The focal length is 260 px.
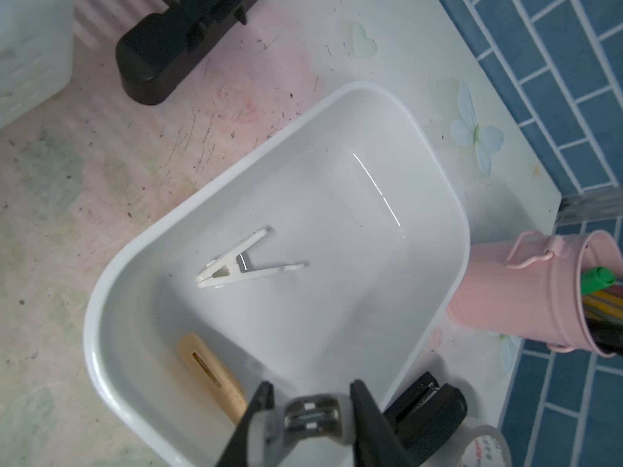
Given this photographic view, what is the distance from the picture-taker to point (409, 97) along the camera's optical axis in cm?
30.6

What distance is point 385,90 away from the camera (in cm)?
19.4

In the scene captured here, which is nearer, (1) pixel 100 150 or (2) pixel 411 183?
(1) pixel 100 150

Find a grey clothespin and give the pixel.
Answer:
(312, 412)

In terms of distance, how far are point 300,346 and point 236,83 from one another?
0.666 feet

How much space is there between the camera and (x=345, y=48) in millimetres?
269

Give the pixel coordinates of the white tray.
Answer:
[376,190]

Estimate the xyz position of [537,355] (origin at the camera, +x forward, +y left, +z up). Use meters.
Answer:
(0.393, -0.337, -0.170)

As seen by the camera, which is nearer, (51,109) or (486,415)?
(51,109)

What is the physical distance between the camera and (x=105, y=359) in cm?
10.8

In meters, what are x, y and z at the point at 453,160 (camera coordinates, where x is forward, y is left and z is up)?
(0.329, -0.174, 0.083)

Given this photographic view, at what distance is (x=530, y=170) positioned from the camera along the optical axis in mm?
412

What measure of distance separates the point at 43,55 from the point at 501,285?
33.8cm

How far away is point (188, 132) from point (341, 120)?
0.379ft

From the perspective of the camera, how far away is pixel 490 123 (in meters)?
0.375

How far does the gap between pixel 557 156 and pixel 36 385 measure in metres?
0.647

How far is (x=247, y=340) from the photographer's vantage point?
0.190 m

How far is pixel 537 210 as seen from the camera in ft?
1.339

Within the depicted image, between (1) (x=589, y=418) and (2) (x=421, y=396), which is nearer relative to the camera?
(2) (x=421, y=396)
